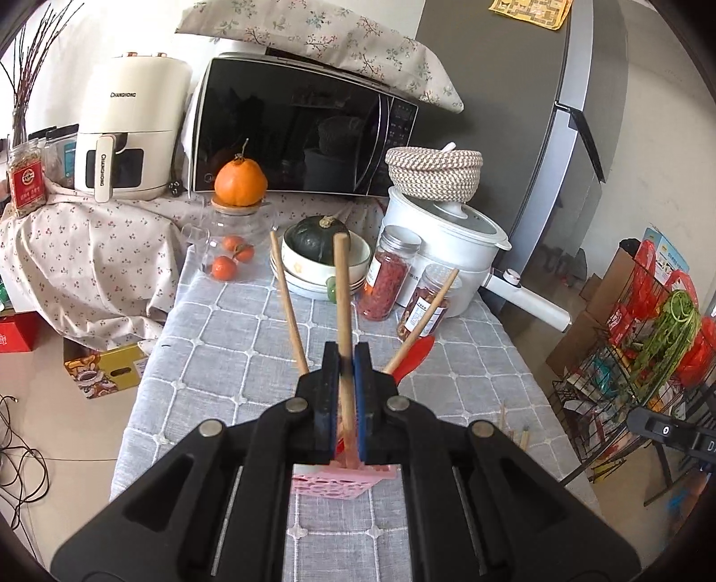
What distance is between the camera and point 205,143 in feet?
1.208

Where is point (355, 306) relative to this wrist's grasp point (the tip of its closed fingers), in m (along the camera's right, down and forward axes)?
(0.016, 0.007, 0.329)

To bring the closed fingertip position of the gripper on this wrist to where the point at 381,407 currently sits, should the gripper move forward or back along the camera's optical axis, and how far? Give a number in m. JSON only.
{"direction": "back", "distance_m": 0.052}

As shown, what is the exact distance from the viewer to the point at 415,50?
1.334 ft

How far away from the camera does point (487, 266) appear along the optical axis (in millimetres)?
429

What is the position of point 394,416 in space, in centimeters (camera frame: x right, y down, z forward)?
(1.5, 4.0, 7.4)

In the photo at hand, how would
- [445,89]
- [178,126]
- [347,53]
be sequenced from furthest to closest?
[445,89]
[178,126]
[347,53]

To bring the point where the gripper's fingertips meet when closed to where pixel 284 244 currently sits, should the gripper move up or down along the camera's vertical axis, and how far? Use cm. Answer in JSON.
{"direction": "up", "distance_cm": 9.3}

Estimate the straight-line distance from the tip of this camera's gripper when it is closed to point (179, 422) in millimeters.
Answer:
222

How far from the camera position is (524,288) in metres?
0.440

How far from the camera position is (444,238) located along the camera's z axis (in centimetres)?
38.5

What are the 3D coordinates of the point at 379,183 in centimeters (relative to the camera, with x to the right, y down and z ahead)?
(7.7, -22.3, 59.6)

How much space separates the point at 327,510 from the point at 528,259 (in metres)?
0.608

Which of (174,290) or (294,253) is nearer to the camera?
(294,253)

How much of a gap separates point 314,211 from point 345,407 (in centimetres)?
53.1

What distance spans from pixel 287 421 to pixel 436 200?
0.456 metres

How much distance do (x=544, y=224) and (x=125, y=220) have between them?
84.0cm

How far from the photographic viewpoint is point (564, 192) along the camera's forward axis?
46.1 cm

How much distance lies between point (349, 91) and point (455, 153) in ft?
0.786

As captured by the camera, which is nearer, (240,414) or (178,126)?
(240,414)

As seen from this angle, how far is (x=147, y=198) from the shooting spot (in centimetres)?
41.4

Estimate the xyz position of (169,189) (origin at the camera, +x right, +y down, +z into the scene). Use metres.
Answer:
(-0.359, -0.187, 0.455)

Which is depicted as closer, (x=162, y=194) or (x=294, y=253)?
(x=294, y=253)

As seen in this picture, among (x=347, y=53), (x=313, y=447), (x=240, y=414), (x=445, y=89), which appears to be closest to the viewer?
(x=313, y=447)

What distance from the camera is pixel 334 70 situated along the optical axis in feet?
1.313

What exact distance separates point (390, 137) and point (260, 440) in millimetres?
598

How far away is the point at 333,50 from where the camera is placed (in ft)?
1.144
